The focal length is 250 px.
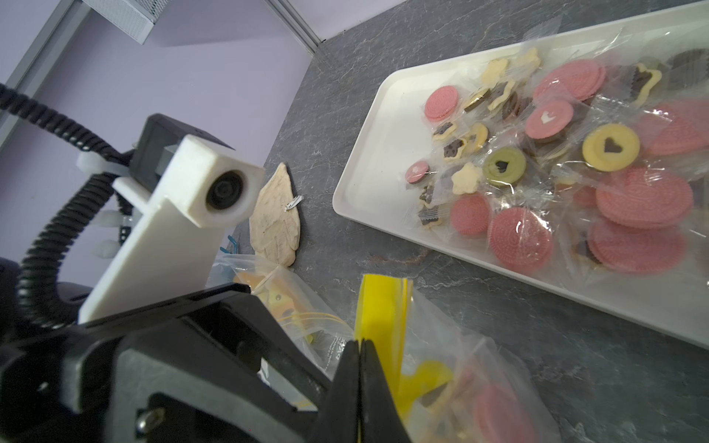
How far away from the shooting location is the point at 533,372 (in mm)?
187

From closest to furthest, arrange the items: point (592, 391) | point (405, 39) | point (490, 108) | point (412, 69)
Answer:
1. point (592, 391)
2. point (490, 108)
3. point (412, 69)
4. point (405, 39)

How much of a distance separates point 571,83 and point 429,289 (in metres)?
0.204

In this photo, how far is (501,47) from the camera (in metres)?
0.278

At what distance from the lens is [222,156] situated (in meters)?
0.087

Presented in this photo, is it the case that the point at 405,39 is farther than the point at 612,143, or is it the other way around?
the point at 405,39

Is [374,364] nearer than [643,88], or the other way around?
[374,364]

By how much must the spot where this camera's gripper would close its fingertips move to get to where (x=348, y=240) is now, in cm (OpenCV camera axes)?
(-1.1, -1.7, 26.1)

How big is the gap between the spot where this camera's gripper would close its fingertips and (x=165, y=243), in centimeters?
8.6

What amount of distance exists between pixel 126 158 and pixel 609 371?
301mm

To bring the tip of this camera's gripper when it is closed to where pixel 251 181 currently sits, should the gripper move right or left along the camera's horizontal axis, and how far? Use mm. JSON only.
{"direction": "left", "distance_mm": 43}

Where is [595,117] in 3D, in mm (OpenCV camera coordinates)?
(168, -64, 173)

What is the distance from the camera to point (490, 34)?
12.75 inches

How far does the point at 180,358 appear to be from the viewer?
0.083 metres

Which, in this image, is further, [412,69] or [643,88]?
[412,69]

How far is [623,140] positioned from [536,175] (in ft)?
0.170

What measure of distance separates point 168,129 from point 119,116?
571 mm

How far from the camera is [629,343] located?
16.3cm

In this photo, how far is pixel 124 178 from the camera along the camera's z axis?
0.106 metres

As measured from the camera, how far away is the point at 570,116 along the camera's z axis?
182 mm

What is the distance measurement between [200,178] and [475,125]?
0.259 meters

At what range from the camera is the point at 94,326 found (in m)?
0.092

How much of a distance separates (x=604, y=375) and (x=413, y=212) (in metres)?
0.194

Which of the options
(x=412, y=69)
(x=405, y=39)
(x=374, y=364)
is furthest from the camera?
(x=405, y=39)

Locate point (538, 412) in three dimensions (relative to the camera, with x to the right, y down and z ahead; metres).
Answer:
(0.131, 0.132, 0.178)

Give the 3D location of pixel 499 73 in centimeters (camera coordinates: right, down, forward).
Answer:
(15.8, -14.6, 27.4)

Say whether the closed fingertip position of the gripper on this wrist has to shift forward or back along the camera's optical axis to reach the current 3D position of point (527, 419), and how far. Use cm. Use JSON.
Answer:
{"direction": "forward", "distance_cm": 8.3}
